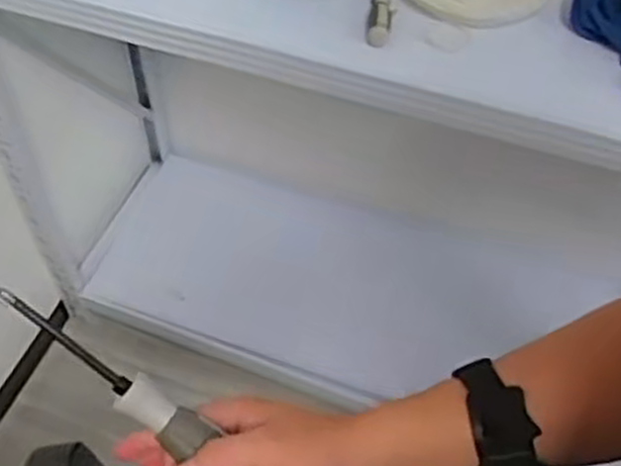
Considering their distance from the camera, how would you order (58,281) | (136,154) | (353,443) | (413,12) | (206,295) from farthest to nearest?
(206,295) → (136,154) → (58,281) → (413,12) → (353,443)

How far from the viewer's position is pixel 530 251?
206.3 centimetres

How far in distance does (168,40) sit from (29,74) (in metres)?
0.550

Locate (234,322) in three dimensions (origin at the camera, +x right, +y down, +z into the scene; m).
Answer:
(-0.198, 0.230, 2.108)

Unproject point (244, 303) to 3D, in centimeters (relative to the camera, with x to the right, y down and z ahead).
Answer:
(-17.2, 18.1, 210.3)

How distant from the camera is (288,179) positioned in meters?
1.983

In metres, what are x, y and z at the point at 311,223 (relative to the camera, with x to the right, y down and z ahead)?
(0.003, -0.026, 2.021)

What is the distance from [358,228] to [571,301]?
2.052ft

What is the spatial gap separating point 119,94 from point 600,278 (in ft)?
4.325

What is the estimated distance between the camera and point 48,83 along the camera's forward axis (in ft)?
4.947

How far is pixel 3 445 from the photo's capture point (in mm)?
1704

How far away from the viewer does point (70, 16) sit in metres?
1.012

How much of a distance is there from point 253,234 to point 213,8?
1059 mm

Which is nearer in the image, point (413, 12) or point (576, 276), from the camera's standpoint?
point (413, 12)

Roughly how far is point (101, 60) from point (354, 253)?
0.803m

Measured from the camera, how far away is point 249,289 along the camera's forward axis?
209.7 cm

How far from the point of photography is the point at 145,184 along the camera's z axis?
1.963 metres

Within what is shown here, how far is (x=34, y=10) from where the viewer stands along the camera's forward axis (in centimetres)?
104.2

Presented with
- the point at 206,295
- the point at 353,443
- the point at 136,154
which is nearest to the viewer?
the point at 353,443

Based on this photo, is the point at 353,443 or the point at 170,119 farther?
the point at 170,119

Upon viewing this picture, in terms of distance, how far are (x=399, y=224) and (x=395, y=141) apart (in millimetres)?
271

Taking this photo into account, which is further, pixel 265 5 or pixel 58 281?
pixel 58 281

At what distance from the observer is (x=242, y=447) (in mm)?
487
